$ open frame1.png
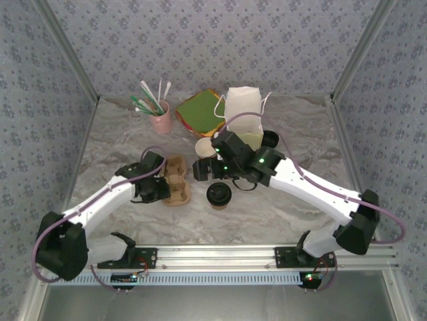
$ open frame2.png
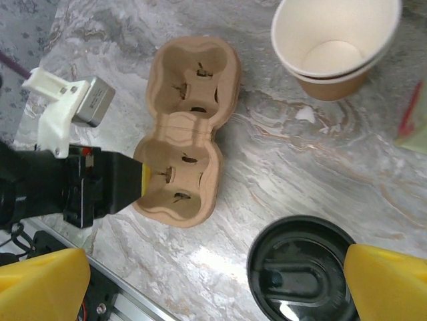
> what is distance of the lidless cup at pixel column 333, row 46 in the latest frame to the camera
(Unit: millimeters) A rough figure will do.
Approx. 273 millimeters
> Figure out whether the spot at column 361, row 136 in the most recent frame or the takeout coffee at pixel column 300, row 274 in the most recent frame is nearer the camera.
The takeout coffee at pixel column 300, row 274 in the most recent frame
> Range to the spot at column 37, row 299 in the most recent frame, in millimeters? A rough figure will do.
Approx. 69 millimeters
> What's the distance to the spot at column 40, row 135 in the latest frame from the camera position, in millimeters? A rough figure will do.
Approx. 238 millimeters
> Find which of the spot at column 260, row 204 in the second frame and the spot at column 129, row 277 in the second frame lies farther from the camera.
The spot at column 129, row 277 in the second frame
